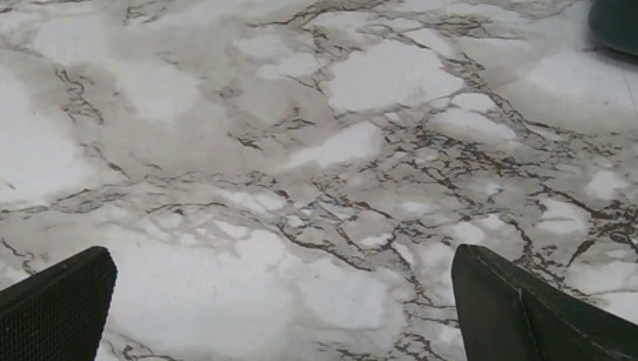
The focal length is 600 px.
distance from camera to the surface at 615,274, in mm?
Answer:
About 211mm from the camera.
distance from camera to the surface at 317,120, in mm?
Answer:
About 252mm from the camera.
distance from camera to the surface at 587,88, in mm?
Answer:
About 256mm from the camera.
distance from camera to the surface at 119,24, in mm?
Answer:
About 287mm from the camera.
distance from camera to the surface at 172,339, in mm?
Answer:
About 203mm from the camera.
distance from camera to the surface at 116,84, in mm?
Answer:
About 266mm from the camera.
